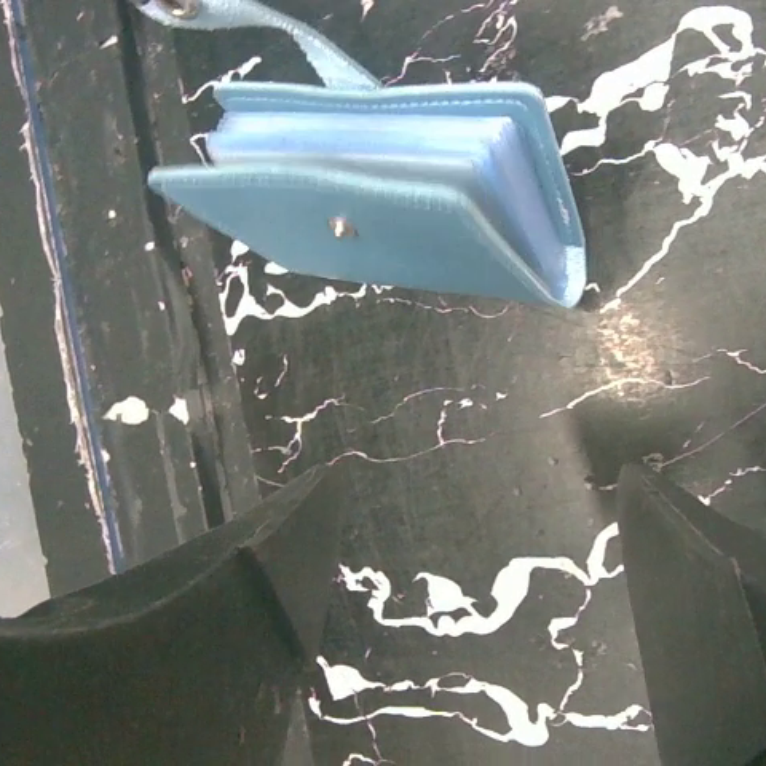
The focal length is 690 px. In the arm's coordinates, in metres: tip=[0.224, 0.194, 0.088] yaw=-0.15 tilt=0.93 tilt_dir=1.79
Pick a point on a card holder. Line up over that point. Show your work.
Card holder: pixel (380, 184)
Going straight down, the gripper lands at: (585, 442)
Gap right in the picture ≈ -0.020 m
Gap up in the picture ≈ 0.064 m
Picture right, in the arm's axes = (cos(yaw), sin(yaw)) = (cos(-0.15), sin(-0.15)) = (0.989, -0.149)
Picture up, in the arm's axes = (-sin(yaw), cos(yaw)) = (0.149, 0.989)
Move = gap right × picture right + gap up × picture up = -0.020 × (0.989, -0.149) + 0.064 × (0.149, 0.989) = (-0.010, 0.066) m
New position = tip + move = (0.224, 0.194) + (-0.010, 0.066) = (0.214, 0.260) m
Length of the move = √((-0.010)² + 0.066²) = 0.067 m
Already lined up (within 0.02 m)? 0.067 ≥ 0.02, so no
